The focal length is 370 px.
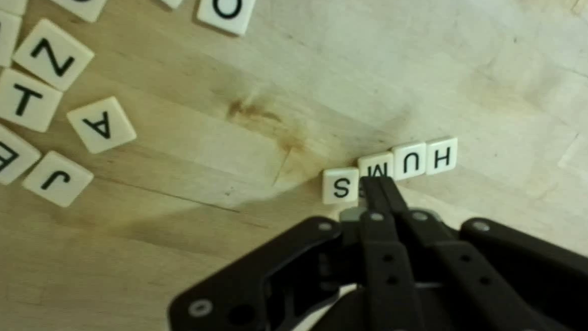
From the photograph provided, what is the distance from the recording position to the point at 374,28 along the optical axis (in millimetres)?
161

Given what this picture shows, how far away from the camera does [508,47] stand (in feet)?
0.59

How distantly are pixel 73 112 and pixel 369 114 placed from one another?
12.5 cm

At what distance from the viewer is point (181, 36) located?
0.14 meters

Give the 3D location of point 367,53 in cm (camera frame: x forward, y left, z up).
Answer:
(16.5, -3.3, 5.0)

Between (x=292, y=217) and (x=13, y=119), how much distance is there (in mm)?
123

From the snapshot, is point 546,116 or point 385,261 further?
point 546,116

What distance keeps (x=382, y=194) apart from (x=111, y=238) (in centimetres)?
12.4

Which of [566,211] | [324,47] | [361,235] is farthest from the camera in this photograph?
[566,211]

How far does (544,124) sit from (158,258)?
0.727ft

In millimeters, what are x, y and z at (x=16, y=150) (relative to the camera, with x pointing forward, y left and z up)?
(144, 105, 6)

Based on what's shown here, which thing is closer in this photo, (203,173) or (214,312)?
(214,312)

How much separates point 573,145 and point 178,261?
0.24 metres

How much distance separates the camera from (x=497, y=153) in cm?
20.8

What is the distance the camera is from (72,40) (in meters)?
0.13

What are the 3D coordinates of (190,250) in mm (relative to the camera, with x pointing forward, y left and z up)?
(186, 52, -42)

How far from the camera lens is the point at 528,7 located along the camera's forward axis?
0.17m

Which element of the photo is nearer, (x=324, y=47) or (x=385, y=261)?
(x=385, y=261)

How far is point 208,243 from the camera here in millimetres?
187

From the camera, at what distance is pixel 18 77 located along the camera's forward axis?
0.13m

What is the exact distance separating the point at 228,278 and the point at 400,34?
0.13m

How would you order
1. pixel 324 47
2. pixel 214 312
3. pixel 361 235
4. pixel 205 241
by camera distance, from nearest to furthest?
pixel 214 312 → pixel 361 235 → pixel 324 47 → pixel 205 241

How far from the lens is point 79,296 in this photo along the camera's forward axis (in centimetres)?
18.2
